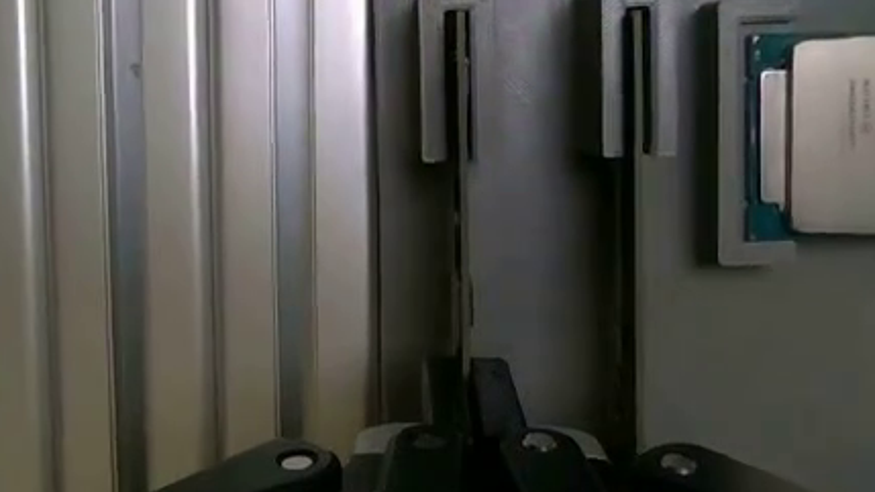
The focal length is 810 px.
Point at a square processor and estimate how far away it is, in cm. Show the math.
Location: (865, 123)
Endpoints: (865, 37), (869, 233)
Size in the image = sqrt((869 - 865)^2 + (233 - 37)^2) = 196 px
Actual size ≈ 4.2 cm
Distance from the camera = focal length * actual size / size in the image = 810 * 4.2 / 196 = 17.4 cm
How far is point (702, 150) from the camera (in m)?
0.183
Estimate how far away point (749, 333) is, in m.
0.186
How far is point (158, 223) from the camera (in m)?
0.191
